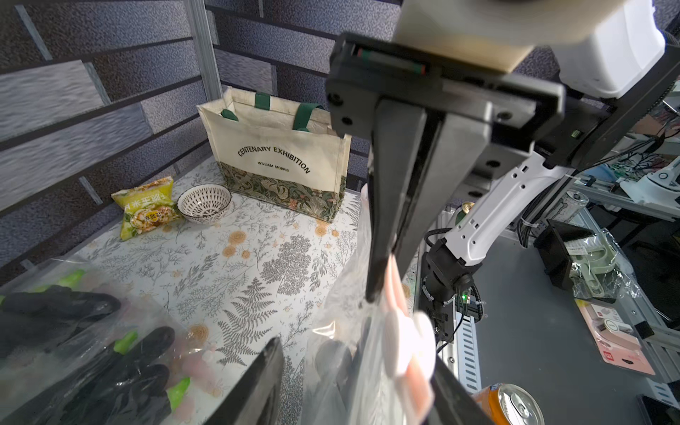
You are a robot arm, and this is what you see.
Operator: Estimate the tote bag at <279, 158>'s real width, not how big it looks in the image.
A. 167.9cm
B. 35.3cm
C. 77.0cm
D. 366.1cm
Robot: B
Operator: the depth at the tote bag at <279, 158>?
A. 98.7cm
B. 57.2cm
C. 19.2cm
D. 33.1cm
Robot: B
